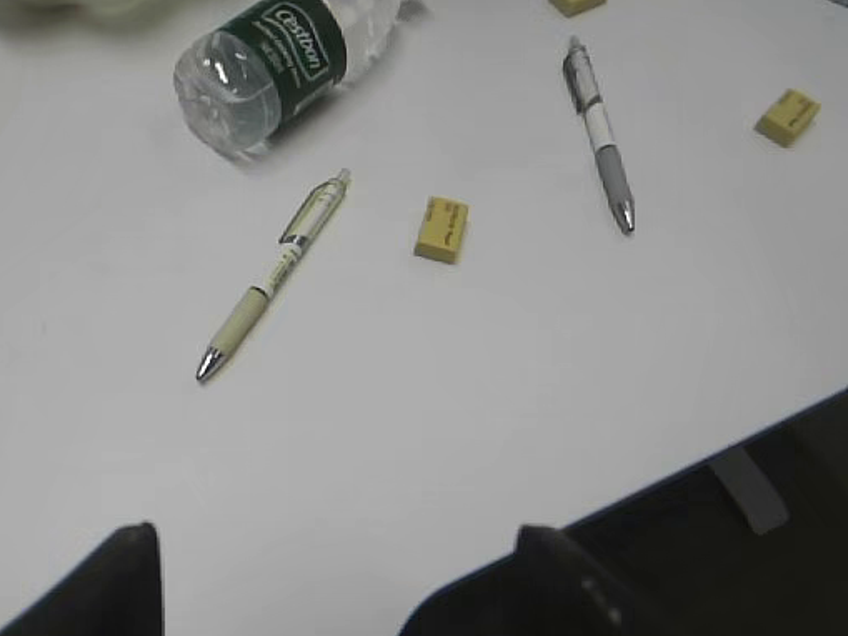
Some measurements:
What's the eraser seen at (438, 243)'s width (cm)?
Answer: 2.1 cm.
